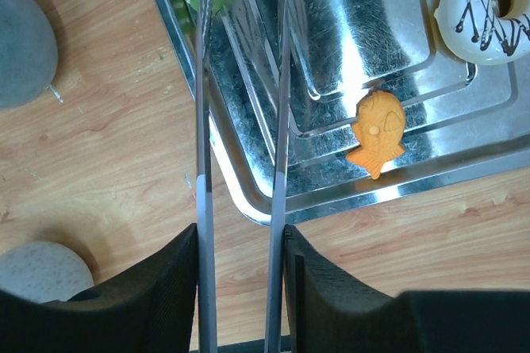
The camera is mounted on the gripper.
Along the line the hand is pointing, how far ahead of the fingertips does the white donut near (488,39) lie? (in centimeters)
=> 11.2 centimeters.
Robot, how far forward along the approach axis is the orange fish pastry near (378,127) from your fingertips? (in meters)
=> 0.105 meters.
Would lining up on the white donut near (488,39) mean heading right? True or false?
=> True.
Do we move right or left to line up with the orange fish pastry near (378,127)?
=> Right.
